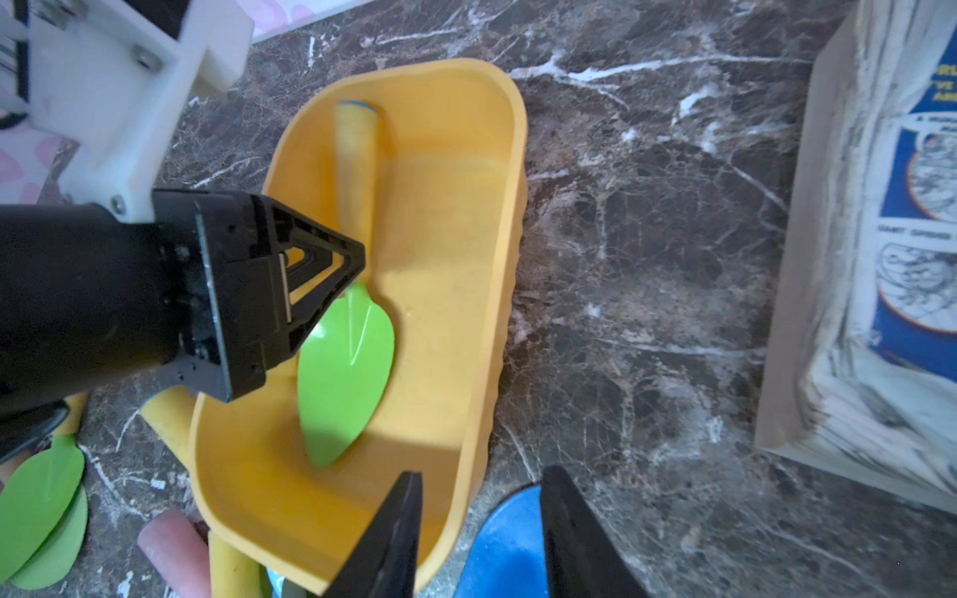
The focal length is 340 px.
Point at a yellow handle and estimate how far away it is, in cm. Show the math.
Pixel: (357, 117)
Endpoints: (337, 192), (375, 192)
Apparent size = 375 - 337 = 38 px
True size ~ 2.4 cm
Distance = focal length * true size / apparent size = 340 * 2.4 / 38 = 21.5 cm
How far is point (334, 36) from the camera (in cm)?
33.7
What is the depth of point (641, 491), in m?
0.165
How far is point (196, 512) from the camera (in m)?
0.254
